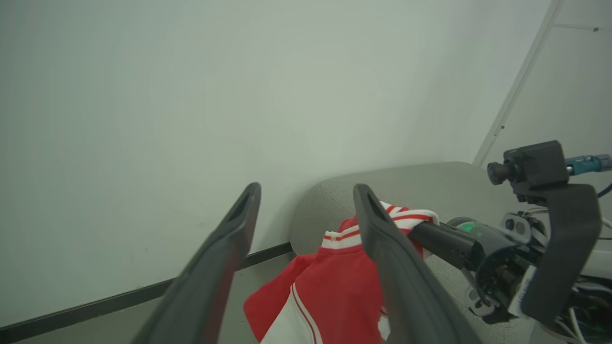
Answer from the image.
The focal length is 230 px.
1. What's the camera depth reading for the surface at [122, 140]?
16.0 inches
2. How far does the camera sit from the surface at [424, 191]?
27.5 inches
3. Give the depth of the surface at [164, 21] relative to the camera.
14.1 inches
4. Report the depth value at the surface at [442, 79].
34.1 inches
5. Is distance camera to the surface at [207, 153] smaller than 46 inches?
yes
